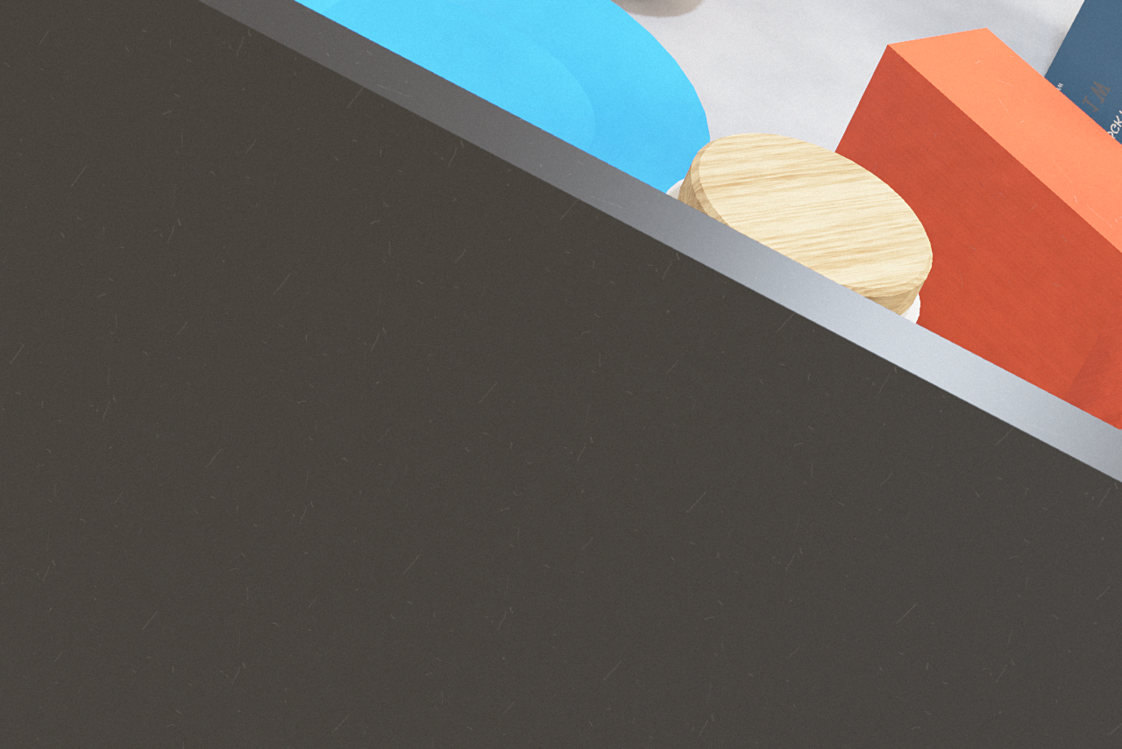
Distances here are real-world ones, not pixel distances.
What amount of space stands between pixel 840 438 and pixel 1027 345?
20.19 inches

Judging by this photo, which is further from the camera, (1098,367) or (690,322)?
(1098,367)

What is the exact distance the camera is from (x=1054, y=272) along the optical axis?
1.29 m

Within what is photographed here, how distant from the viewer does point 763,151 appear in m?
1.14

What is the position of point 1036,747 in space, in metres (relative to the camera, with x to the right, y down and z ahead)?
(0.111, 0.087, 0.828)

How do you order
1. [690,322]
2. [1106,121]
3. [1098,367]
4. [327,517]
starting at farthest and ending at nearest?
[1106,121], [1098,367], [327,517], [690,322]

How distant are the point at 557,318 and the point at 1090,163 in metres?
0.54

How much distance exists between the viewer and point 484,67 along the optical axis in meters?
1.39

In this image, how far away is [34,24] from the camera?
0.82 meters

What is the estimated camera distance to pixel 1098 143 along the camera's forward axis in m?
1.33

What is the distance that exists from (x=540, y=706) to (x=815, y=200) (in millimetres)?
303

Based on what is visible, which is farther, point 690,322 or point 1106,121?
point 1106,121

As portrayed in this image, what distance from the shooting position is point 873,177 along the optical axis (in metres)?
1.15

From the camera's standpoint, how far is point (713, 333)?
0.80m

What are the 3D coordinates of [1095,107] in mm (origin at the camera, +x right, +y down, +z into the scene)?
(230, -115, 1534)

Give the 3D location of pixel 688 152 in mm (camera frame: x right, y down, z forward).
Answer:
(49, -86, 1371)

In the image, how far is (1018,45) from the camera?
157.4cm

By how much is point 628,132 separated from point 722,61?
0.345 ft

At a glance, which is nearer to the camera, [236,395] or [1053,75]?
[236,395]

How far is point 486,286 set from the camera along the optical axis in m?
0.82

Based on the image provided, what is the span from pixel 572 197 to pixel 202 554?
0.15 metres

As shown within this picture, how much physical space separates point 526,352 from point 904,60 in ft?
1.75

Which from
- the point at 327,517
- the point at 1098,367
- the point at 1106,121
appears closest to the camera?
the point at 327,517
